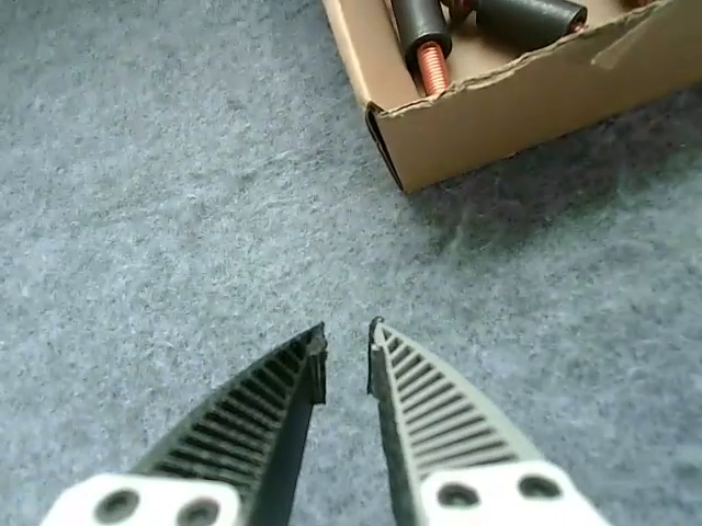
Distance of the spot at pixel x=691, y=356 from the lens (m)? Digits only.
0.138

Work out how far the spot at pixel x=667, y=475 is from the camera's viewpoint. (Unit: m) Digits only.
0.131

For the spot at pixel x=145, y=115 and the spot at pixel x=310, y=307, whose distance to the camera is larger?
spot at pixel x=145, y=115

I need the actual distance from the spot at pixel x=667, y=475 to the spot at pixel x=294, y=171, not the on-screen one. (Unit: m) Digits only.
0.158

